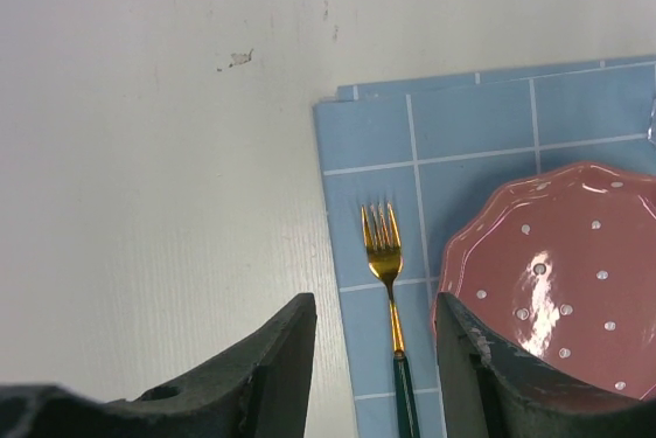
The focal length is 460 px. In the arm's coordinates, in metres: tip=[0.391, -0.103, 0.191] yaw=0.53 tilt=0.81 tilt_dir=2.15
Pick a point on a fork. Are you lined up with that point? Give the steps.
Fork: pixel (382, 243)
Going straight down, the gripper lands at: (390, 253)
Offset right in the picture ~ -0.005 m
Offset up in the picture ~ 0.007 m
Picture right, in the arm's axes = (cos(yaw), sin(yaw)) = (cos(0.53), sin(0.53)) = (0.863, 0.506)
Picture up, in the arm's axes = (-sin(yaw), cos(yaw)) = (-0.506, 0.863)
Move = offset right * picture right + offset up * picture up = -0.005 * (0.863, 0.506) + 0.007 * (-0.506, 0.863) = (-0.008, 0.004) m
Target = tip + move = (0.391, -0.103) + (-0.008, 0.004) = (0.383, -0.099) m
Distance to move = sqrt((-0.008)**2 + 0.004**2) = 0.009 m
Lined up (within 0.02 m)? 0.009 < 0.02, so yes
